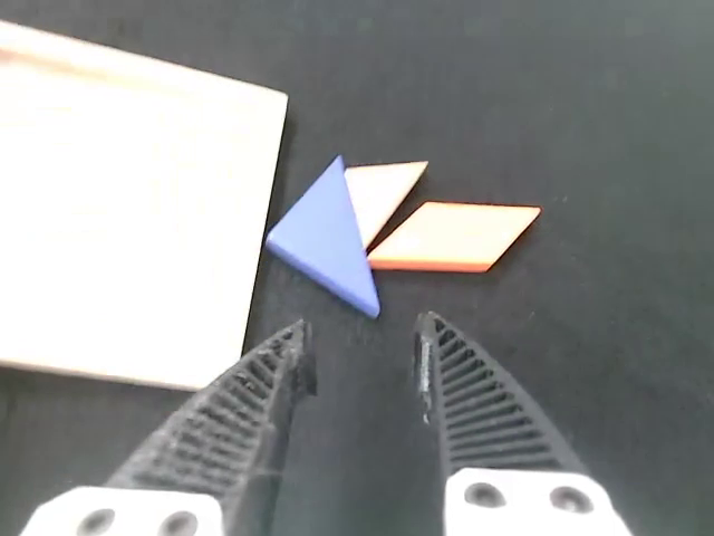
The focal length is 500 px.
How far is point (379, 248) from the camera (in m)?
0.188
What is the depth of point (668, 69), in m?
0.275
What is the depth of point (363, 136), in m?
0.213
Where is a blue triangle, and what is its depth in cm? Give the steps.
Location: (316, 237)
Opposite edges: (280, 256), (360, 236)
Size in the image = sqrt((360 - 280)**2 + (256 - 236)**2) = 82 px
Actual size ~ 3.1 cm
Depth = focal length * actual size / size in the image = 500 * 3.1 / 82 = 18.9 cm
